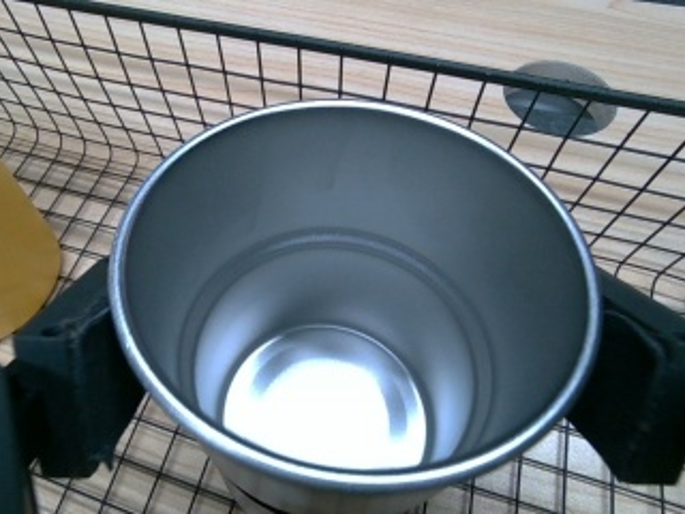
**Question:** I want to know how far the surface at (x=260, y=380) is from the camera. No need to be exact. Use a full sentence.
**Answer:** The scene depth at the surface at (x=260, y=380) is 11 centimetres.

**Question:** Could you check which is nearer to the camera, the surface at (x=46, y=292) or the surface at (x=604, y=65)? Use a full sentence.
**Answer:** Of the surface at (x=604, y=65) and the surface at (x=46, y=292), the one nearer the lens is the surface at (x=46, y=292).

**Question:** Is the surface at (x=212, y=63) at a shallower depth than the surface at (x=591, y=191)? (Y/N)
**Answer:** N

